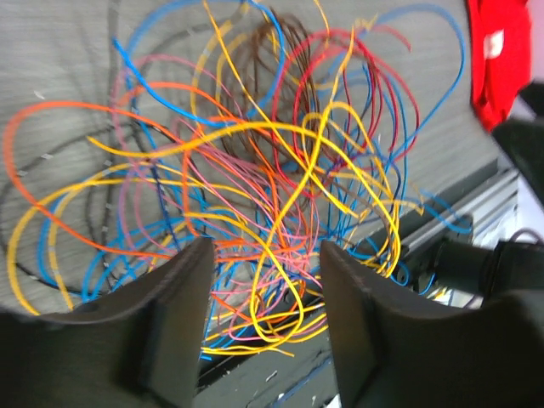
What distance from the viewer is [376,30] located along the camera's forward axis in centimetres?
31.4

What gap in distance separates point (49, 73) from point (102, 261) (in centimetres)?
10.3

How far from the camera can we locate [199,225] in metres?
0.224

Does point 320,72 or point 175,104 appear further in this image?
point 320,72

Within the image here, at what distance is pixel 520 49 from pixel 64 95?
596 millimetres

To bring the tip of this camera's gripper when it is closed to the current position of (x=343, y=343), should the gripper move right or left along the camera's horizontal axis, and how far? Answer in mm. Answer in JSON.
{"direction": "right", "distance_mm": 24}

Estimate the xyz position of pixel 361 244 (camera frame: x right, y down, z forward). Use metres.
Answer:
(0.092, 0.040, 0.344)

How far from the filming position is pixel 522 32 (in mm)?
481

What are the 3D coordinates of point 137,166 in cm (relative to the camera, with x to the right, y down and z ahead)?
(-8.0, -2.3, 19.5)

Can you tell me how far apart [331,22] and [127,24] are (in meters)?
0.168

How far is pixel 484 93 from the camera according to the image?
0.462 m

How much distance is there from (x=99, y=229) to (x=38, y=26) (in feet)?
0.345

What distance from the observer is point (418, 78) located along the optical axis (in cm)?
37.1

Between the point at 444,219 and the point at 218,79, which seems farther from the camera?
the point at 444,219

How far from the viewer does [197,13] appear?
207 millimetres

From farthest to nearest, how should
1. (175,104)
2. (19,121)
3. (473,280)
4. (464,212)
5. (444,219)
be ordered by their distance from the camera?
(464,212)
(444,219)
(473,280)
(175,104)
(19,121)

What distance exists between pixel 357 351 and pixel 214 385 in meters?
0.211

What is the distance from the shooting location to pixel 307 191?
0.927 feet

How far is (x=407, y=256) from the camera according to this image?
39.7 cm

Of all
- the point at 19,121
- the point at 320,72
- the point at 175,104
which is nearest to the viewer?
the point at 19,121

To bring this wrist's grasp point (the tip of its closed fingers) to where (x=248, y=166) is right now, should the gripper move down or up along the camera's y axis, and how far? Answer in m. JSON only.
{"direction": "up", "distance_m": 0.047}

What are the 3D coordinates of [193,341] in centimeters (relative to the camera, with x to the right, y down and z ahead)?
(-2.6, 4.3, 10.7)

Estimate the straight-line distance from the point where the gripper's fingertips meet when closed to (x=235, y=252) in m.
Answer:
0.098

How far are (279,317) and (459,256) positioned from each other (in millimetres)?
255

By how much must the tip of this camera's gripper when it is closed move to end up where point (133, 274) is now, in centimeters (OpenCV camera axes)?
(-8.0, 2.3, 5.0)

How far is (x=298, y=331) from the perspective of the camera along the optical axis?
0.979 feet

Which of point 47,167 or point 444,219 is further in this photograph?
point 444,219
